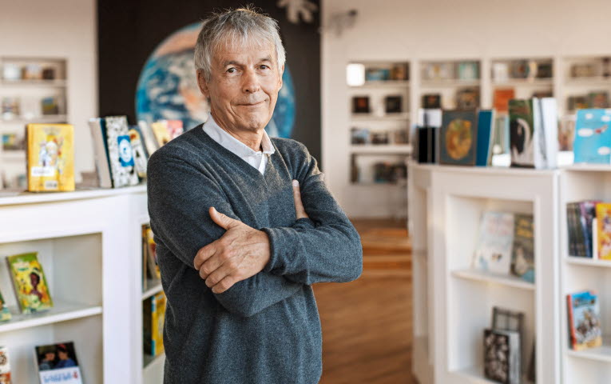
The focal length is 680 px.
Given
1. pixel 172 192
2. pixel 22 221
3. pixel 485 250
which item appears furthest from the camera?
pixel 485 250

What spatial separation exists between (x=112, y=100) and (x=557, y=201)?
22.1 feet

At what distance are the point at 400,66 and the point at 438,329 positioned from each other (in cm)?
685

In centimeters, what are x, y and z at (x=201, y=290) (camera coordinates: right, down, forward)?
(-23, 22, 152)

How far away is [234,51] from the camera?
1.53 metres

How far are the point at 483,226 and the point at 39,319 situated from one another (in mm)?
2121

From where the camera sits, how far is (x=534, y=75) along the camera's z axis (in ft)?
31.6

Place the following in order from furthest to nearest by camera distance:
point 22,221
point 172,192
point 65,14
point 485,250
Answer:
point 65,14
point 485,250
point 22,221
point 172,192

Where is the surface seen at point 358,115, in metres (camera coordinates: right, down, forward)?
(0.76, -1.10, 9.84)

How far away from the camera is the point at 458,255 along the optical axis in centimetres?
349

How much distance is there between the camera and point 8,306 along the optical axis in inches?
105

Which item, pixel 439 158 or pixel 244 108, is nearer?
pixel 244 108

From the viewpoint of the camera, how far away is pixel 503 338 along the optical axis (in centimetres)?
330

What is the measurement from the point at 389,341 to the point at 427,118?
1.71m

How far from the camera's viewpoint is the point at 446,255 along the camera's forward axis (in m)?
3.46

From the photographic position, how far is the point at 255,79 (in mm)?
1545

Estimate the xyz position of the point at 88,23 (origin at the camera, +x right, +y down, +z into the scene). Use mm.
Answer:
(-2694, -2085, 8484)

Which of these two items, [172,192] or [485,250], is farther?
[485,250]

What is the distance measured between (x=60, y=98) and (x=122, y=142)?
640 centimetres

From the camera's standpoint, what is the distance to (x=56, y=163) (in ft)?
8.18

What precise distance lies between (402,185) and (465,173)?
626 centimetres

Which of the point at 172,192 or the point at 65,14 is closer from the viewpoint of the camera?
the point at 172,192

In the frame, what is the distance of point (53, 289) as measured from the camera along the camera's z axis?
9.18 ft
